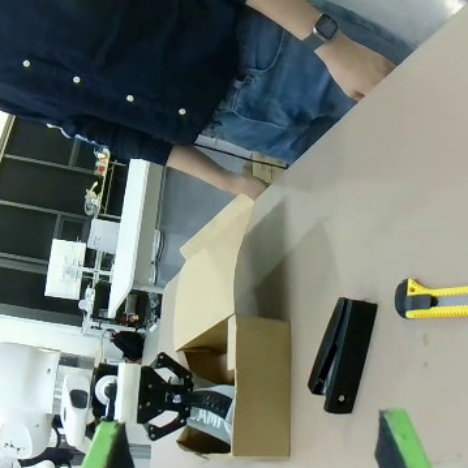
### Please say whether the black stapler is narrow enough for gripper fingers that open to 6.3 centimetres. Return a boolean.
true

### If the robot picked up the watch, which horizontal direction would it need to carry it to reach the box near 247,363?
left

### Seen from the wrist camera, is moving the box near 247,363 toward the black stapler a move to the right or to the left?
right

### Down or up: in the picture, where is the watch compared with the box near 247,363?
up

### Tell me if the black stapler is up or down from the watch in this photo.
down

